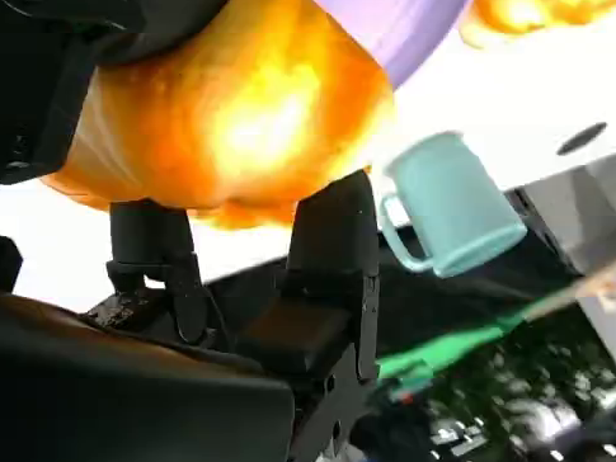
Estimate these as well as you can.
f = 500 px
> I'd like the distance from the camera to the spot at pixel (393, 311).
~879 mm
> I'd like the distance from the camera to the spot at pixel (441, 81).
~330 mm
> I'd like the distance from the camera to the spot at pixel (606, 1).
~243 mm
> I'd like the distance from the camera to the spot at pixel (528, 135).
~477 mm
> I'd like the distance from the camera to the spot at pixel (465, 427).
~4024 mm
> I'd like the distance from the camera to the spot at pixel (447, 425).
~4050 mm
